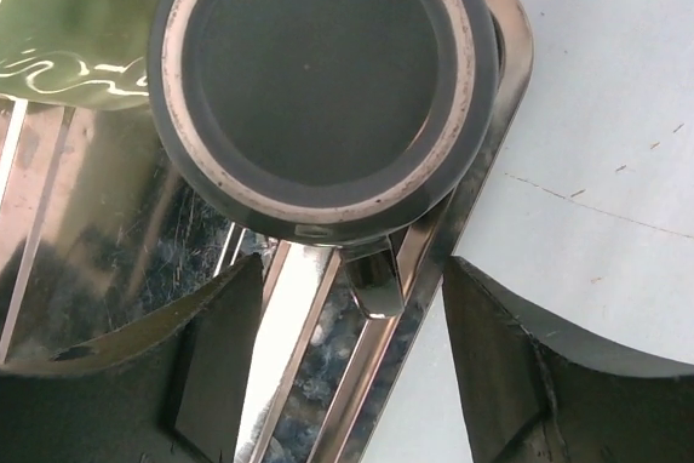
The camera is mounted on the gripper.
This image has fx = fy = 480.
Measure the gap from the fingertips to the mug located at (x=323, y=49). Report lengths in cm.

7.0 centimeters

